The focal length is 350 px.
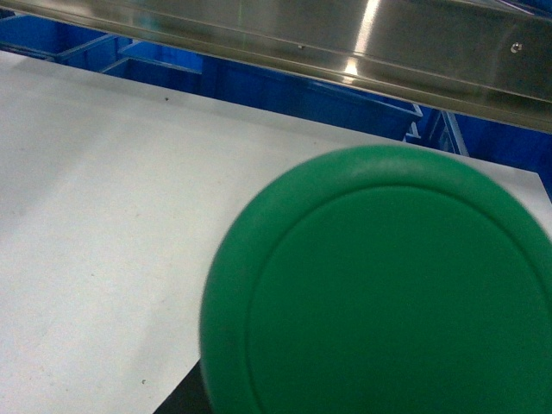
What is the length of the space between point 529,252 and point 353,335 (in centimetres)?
3.7

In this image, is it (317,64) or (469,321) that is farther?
(317,64)

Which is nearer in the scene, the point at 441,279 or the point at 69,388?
the point at 441,279

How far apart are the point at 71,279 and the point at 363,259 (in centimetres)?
29.0

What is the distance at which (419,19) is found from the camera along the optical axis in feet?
1.08

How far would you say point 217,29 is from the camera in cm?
37.5

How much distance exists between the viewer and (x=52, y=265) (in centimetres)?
28.6

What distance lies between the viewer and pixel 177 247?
12.37 inches

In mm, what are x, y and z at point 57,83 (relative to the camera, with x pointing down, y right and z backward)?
(-173, -299, -454)

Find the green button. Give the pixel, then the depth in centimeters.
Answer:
[380,293], 6.5 centimeters

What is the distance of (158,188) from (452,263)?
0.34m

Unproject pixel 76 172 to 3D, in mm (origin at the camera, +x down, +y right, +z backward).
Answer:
(-42, -215, -357)

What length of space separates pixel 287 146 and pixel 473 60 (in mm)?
217

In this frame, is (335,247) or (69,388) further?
(69,388)

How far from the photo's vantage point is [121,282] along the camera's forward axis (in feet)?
0.93

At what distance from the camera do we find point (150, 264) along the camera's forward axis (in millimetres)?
299

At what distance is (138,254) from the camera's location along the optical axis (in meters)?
0.30

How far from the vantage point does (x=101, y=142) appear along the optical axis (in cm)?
39.2
